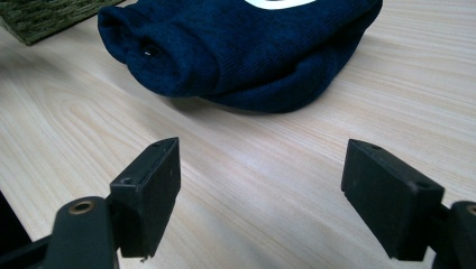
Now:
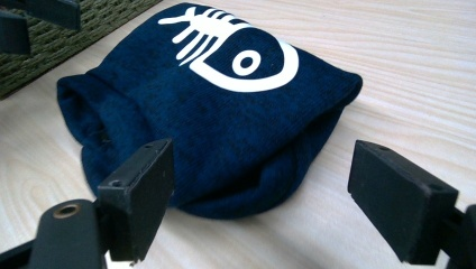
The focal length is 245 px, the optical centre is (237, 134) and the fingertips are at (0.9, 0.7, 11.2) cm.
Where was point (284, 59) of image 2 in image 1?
out of view
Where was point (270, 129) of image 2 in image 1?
[306, 28]
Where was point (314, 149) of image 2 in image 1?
[339, 62]
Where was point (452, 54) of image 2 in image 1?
[456, 3]
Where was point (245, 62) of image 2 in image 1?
out of view
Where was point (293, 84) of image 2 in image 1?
[323, 0]
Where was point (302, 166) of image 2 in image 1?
[330, 71]
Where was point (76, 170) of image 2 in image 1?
[113, 92]
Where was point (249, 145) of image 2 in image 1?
[288, 39]
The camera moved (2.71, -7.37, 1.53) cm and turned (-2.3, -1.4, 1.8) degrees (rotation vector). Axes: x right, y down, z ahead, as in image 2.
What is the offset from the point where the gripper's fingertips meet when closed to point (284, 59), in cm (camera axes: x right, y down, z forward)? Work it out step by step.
In image 1: out of view, so can't triangulate
Estimated depth: about 16.1 cm
Right of the camera = (x - centre x) * depth / focal length = (284 - 237) * 16.1 / 245 = 3.1 cm
Down from the camera = (y - centre y) * depth / focal length = (59 - 134) * 16.1 / 245 = -4.9 cm
Offset = (right, down, depth) - fingertips = (3.1, -4.9, 16.1) - (0.9, 0.7, 11.2) = (2.2, -5.6, 4.9) cm
Would closing now pinch that exact spot? no
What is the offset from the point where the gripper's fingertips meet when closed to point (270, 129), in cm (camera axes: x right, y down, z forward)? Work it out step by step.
In image 1: (306, 28)
Lens distortion: small
Corrected for the turn = (306, 28) rotated by (2.3, 1.4, -1.8) degrees = (310, 13)
Shift in y = 13 - 129 = -116 px
Pixels from centre = 13 - 134 = -121 px
Depth = (focal length * move down - pixels from centre * move ahead) / shift = (245 * (-7.37) - (-121) * 1.53) / (-116) = (-1805.65 - (-185.13)) / (-116) = -1620.52 / (-116) = 14.0 cm
Right of the camera = (x - centre x) * depth / focal length = (270 - 237) * 14.0 / 245 = 1.9 cm
Down from the camera = (y - centre y) * depth / focal length = (129 - 134) * 14.0 / 245 = -0.3 cm
Offset = (right, down, depth) - fingertips = (1.9, -0.3, 14.0) - (0.9, 0.7, 11.2) = (1.0, -1.0, 2.8) cm
Would closing now pinch that exact spot? no
